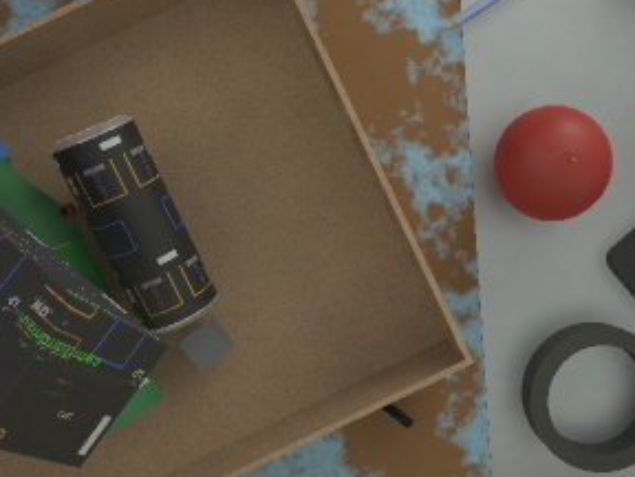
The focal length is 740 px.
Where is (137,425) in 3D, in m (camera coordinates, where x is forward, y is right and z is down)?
(0.532, -0.126, 0.132)

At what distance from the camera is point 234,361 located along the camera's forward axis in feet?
1.734

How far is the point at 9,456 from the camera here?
1.755 feet

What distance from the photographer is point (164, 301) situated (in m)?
0.468

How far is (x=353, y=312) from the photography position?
525mm

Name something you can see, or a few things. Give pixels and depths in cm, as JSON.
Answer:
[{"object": "can", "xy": [135, 224], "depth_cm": 45.5}]

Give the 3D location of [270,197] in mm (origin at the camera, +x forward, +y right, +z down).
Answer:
(523, -33, -28)

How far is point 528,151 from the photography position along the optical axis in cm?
45.6

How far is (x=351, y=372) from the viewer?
52.7 cm

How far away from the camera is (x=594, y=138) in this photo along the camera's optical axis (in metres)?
0.453

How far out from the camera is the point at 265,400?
0.529m
